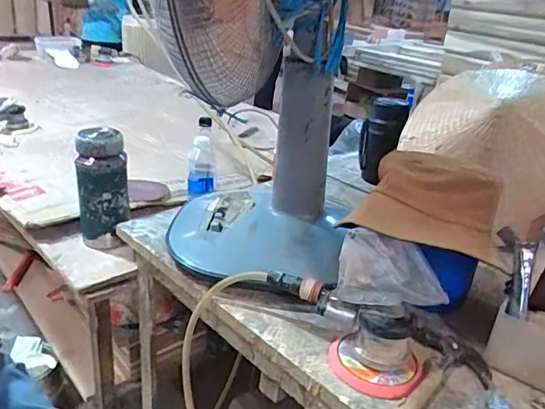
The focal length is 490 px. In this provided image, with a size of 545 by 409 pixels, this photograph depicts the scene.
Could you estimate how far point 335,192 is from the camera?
112.1 cm

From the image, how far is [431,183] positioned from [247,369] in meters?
0.89

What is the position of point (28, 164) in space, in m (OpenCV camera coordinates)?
(-0.751, -0.123, 1.506)

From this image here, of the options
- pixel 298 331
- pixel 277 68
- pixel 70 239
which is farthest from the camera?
pixel 70 239

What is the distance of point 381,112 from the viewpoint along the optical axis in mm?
1196

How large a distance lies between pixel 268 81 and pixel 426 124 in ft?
1.17

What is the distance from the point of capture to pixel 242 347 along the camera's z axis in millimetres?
691

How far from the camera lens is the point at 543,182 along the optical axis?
0.85m

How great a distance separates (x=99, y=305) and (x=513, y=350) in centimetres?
101.1

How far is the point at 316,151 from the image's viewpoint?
0.78 metres

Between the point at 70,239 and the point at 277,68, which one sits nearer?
the point at 277,68

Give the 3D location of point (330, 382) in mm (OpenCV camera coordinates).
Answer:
(68, 210, 577)

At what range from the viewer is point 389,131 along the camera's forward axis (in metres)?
1.17

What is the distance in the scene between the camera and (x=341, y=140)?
54.48 inches

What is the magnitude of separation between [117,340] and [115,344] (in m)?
0.01

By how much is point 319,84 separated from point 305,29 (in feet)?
0.27

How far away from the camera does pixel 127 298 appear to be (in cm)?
136.2

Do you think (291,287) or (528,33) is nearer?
(291,287)

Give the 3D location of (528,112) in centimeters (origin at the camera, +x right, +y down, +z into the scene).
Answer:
(42.5, -15.3, 81.3)

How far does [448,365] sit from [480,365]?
4.0cm

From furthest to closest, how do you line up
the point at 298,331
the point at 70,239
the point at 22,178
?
1. the point at 22,178
2. the point at 70,239
3. the point at 298,331

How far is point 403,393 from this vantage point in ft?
1.84
